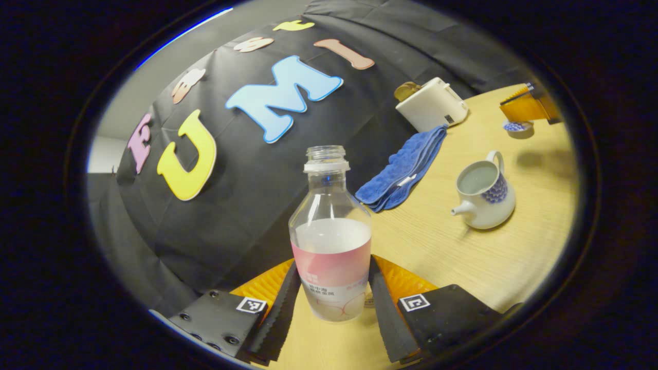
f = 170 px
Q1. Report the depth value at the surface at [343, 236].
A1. 9.5 cm

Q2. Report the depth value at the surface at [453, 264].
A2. 13.9 cm

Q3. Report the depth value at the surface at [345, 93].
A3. 51.8 cm

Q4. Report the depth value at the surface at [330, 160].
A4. 10.4 cm

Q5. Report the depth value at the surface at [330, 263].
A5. 9.2 cm

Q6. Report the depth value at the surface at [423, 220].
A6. 26.3 cm

